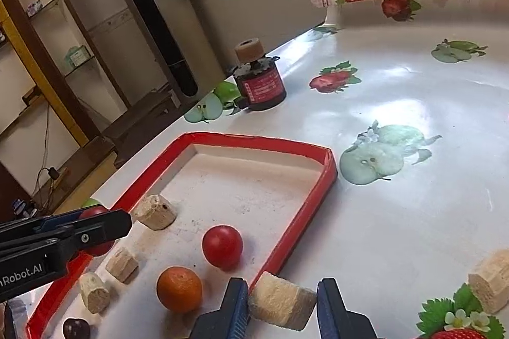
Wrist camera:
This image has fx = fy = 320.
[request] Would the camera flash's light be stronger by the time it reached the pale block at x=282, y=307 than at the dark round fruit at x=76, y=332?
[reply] yes
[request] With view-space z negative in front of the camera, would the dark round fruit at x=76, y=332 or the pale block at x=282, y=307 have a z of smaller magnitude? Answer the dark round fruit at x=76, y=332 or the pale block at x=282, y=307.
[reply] the pale block
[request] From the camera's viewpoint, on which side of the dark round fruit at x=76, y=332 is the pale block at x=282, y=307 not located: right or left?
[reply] left
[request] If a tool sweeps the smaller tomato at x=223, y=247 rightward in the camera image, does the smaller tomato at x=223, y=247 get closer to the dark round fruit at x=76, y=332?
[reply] no
